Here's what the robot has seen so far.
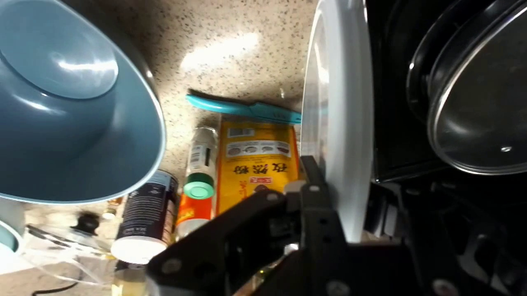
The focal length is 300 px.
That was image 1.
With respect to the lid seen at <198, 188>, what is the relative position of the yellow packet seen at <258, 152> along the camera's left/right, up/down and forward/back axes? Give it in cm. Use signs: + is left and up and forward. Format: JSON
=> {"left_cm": -8.1, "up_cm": 4.8, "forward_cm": 2.7}
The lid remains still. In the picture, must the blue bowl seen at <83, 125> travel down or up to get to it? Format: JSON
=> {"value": "down"}
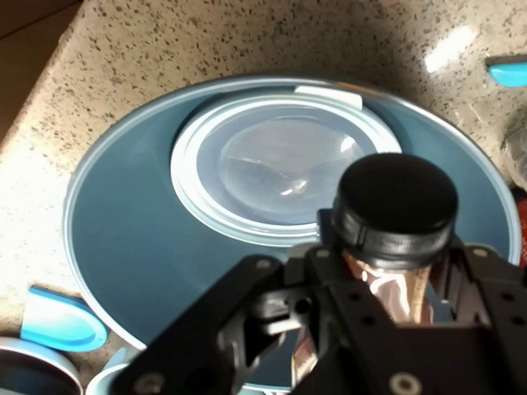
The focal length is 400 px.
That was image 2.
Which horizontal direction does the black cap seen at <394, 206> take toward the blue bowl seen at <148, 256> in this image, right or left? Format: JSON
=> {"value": "left"}
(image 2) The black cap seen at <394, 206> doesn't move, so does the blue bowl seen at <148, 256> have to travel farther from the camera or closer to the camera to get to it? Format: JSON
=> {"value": "closer"}
